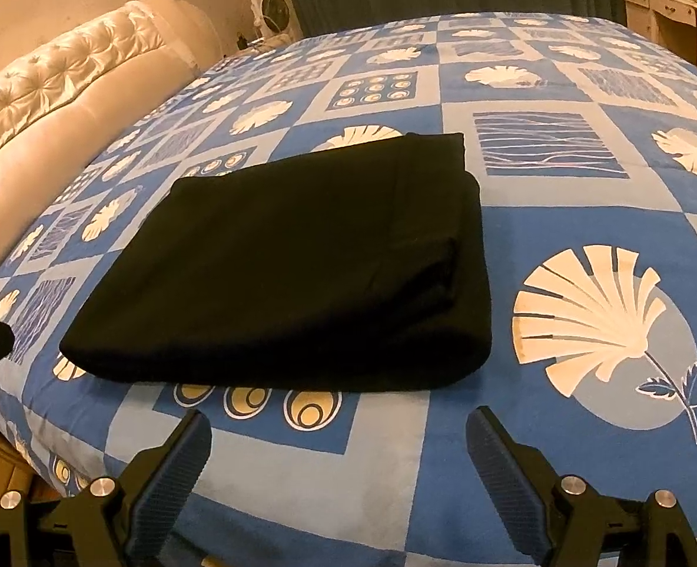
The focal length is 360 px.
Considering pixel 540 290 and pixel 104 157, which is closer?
pixel 540 290

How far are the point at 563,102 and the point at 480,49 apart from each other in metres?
0.36

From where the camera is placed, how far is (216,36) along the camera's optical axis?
1479 mm

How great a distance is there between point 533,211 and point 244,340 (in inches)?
9.11

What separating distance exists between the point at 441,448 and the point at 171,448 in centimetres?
12.8

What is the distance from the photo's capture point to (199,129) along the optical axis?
71.1 cm

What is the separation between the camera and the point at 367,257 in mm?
187

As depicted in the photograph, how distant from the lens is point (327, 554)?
0.14 meters

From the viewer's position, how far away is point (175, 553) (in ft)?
0.61

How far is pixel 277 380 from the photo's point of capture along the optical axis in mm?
205

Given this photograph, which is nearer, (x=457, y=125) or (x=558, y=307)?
(x=558, y=307)

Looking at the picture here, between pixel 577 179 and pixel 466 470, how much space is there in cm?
26.8

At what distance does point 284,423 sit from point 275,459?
0.071 ft

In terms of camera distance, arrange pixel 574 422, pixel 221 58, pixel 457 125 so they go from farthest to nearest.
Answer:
1. pixel 221 58
2. pixel 457 125
3. pixel 574 422

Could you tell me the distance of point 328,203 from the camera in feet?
0.75

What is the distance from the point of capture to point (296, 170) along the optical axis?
0.27 m

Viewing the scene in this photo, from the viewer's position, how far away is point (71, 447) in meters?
0.22

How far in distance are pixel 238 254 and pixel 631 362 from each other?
0.25 m

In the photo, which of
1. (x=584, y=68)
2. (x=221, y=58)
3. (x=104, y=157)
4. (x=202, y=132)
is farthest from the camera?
(x=221, y=58)

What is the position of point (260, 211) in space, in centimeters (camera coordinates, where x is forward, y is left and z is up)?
(25.0, 6.2, 5.2)

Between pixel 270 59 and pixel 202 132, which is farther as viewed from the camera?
pixel 270 59

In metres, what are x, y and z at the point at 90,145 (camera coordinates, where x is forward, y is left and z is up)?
(0.938, 0.853, 0.486)

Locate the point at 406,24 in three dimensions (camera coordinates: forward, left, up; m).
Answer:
(1.096, -0.218, 0.969)
